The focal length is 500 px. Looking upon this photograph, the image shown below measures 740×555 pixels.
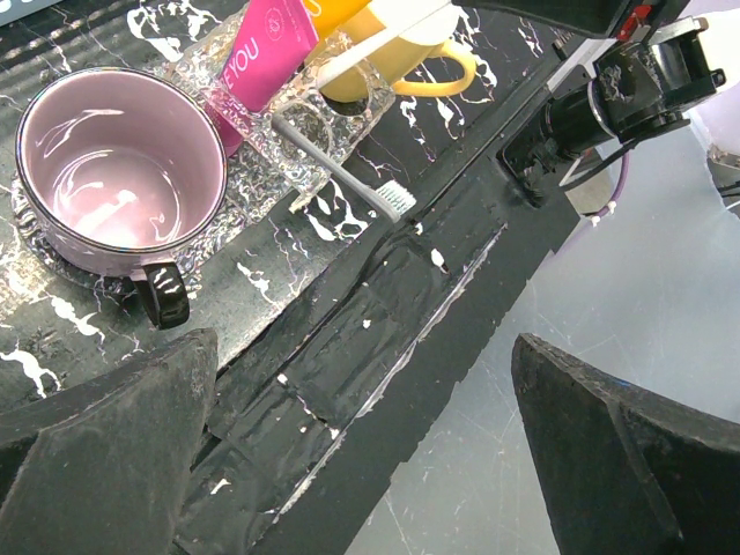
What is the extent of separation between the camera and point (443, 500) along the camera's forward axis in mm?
385

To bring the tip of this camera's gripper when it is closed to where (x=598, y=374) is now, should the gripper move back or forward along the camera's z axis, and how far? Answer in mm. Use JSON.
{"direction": "back", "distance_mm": 44}

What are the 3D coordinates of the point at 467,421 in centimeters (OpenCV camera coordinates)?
(8.0, 11.8, 41.0)

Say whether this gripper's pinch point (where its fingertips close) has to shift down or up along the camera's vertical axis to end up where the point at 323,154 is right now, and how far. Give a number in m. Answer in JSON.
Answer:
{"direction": "up", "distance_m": 0.088}

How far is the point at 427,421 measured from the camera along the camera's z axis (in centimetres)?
38.9

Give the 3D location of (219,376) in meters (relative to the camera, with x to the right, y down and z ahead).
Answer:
(-0.096, 0.063, 0.317)

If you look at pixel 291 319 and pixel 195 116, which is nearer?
pixel 195 116

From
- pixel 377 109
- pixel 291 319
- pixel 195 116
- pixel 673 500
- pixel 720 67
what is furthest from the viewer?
pixel 720 67

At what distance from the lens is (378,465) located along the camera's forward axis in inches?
14.26

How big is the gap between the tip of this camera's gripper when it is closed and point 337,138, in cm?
17.9

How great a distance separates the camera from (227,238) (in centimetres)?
33.4

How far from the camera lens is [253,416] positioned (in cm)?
32.8

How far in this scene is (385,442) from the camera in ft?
1.208

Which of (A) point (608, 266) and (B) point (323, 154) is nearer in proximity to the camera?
(B) point (323, 154)

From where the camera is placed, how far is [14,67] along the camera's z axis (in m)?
0.290

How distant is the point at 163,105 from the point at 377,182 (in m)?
0.192

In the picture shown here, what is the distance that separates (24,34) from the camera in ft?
0.968

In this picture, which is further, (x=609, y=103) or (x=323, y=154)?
(x=609, y=103)

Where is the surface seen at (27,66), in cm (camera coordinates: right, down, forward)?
(-20.3, -12.5, 29.3)

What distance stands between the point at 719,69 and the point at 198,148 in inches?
16.02

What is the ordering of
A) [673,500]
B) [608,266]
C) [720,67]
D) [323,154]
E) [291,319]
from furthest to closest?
1. [608,266]
2. [720,67]
3. [291,319]
4. [323,154]
5. [673,500]

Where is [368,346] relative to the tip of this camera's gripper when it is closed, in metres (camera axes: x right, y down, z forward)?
(0.001, 0.033, 0.229)

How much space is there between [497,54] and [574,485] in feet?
1.632

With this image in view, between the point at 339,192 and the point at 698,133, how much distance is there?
0.597 meters

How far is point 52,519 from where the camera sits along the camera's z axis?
0.238 feet

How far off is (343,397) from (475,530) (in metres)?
0.158

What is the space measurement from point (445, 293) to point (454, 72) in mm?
215
